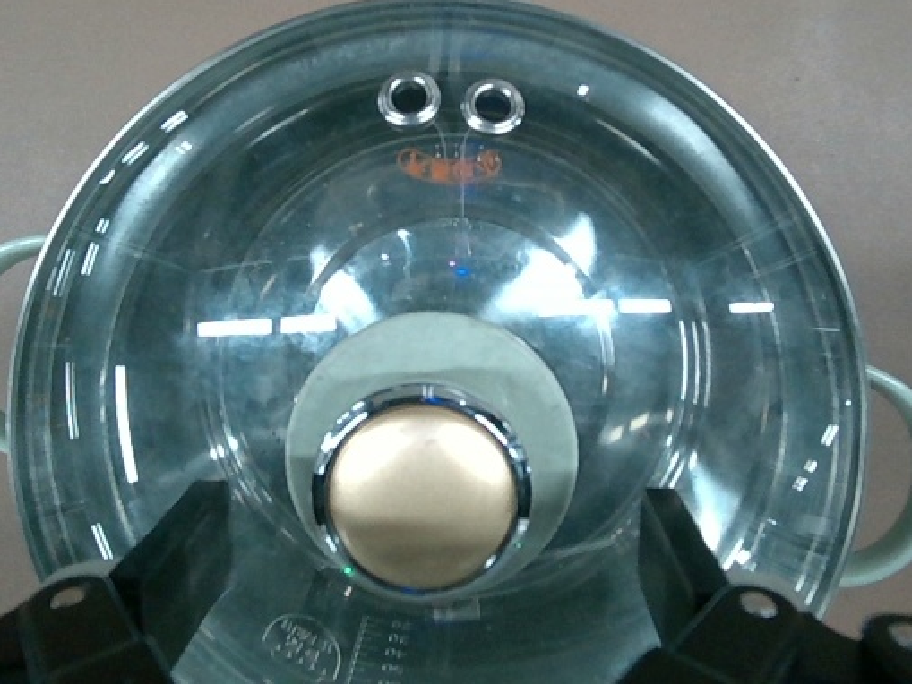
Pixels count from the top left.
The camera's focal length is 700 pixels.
<question>Quick check: width of the copper knob at (x=421, y=491)? Report lengths in metres. Tell me briefly.</question>
<answer>Looks like 0.038 m.</answer>
<question>how far away is the copper knob at (x=421, y=491) from the camera in this shot
Report lengths in metres. Tell me briefly.</question>
<answer>Close to 0.136 m.</answer>
